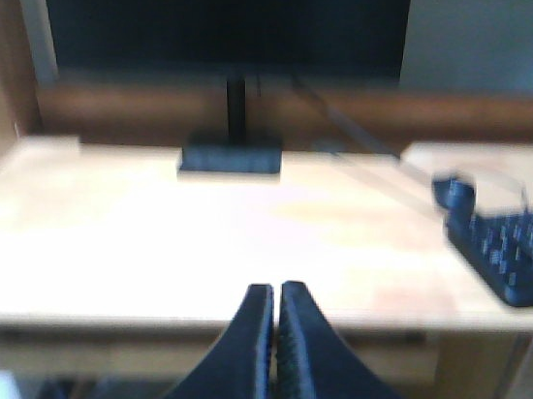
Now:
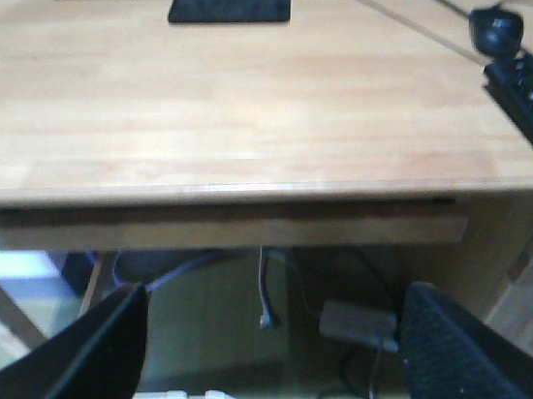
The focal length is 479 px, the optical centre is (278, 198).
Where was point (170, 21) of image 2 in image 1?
[178, 169]
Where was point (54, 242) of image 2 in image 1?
[45, 365]
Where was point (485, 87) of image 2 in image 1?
[444, 240]
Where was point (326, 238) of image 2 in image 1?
hidden
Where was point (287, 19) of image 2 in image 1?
[277, 173]
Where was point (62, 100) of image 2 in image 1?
[75, 231]
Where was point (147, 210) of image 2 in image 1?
[140, 335]
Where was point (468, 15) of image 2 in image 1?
[430, 179]
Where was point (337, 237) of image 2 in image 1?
hidden
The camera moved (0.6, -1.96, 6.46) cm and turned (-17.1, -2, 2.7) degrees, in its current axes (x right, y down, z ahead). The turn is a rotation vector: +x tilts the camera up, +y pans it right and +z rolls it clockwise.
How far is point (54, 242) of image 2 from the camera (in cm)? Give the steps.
Match in image 1: (45, 365)
Lens distortion: small
Corrected for the turn = (45, 365) rotated by (17.1, 2, -2.7) degrees = (82, 224)
Disparity in x = 82 − 54 = 28 px
Pixels from centre = 82 − 278 = -196 px
Depth = (focal length × move right − pixels from centre × move ahead) ÷ disparity = (479 × 0.6 − (-196) × 6.46) ÷ 28 = (287.4 − (-1266.16)) ÷ 28 = 1553.56 ÷ 28 = 55.5 cm
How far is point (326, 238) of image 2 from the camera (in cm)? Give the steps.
Match in image 1: hidden, so can't triangulate
Depth by eye ≈ 54.8 cm
